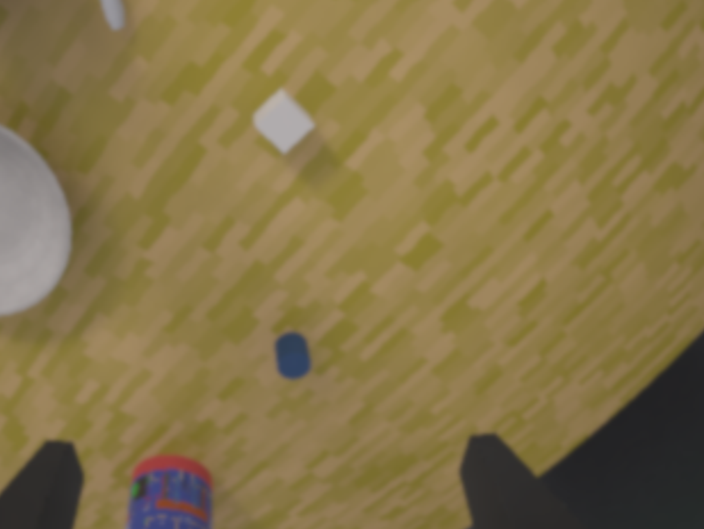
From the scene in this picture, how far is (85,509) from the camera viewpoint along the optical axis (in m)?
0.45

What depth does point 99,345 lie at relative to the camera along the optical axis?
363 millimetres

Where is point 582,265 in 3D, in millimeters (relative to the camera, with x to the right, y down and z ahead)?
(171, 2, 407)

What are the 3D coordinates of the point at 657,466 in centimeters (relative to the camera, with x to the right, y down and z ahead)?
(128.4, 82.4, 208.4)

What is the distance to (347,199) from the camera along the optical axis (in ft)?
1.13

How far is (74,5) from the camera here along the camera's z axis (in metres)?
0.26

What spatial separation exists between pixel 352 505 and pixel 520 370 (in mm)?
195

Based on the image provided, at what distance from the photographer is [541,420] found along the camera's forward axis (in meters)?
0.49

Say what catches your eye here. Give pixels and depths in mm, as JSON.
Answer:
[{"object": "cube", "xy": [283, 119], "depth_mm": 290}, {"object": "cylinder", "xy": [292, 356], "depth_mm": 368}]

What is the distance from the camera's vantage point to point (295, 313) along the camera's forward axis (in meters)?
0.38

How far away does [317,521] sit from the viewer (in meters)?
0.50

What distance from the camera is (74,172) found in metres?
0.30
